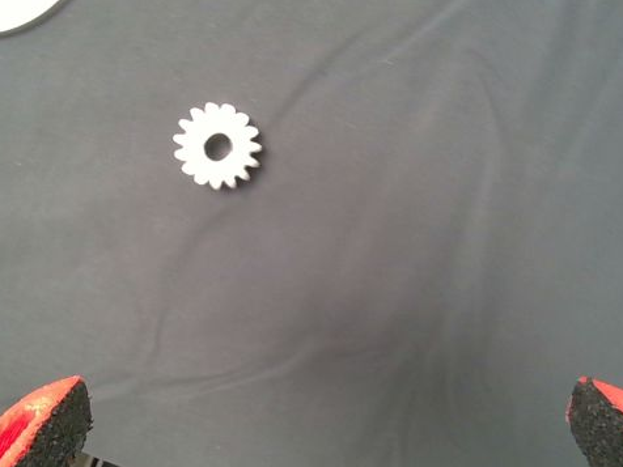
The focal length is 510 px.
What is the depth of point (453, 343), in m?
0.30
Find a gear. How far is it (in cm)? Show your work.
Location: (217, 143)
Edge pixels: (193, 176), (243, 114)
Apparent size = √((243 - 193)² + (176 - 114)²) = 80 px
Physical size ≈ 3.9 cm
Depth = focal length · physical size / apparent size = 510 · 3.9 / 80 = 24.9 cm
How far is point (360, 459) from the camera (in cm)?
32.0
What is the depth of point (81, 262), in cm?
28.7
